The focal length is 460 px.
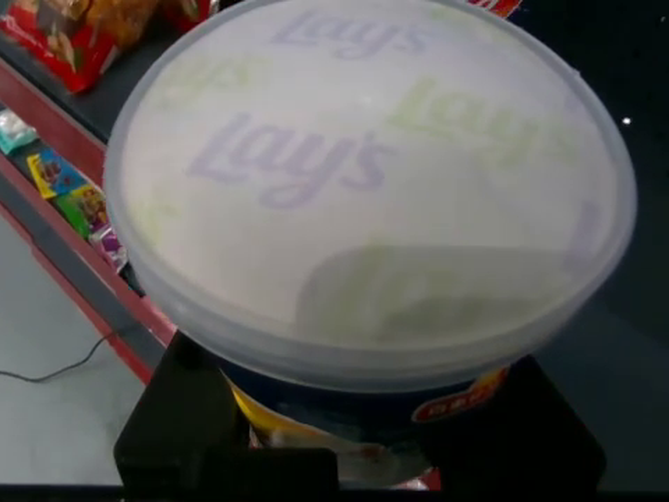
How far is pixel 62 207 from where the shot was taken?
83.7 centimetres

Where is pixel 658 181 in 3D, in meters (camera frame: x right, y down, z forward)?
(0.265, -0.057, 0.405)

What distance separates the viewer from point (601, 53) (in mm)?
375

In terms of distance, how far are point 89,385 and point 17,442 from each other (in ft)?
0.674

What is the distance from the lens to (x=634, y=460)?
266 mm

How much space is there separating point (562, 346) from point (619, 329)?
44mm

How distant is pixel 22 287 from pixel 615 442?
1438 mm

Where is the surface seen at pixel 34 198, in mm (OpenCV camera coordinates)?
(-596, -104, 863)

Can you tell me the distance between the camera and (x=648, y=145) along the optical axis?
395mm

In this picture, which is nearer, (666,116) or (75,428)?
(666,116)

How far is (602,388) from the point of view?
289mm

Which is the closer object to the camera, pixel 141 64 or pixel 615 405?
pixel 615 405

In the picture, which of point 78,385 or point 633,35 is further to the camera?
point 78,385

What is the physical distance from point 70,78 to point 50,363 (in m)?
1.012

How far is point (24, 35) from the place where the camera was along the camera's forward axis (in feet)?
1.447

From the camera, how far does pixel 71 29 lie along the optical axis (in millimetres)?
399

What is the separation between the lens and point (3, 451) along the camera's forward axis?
1052 millimetres
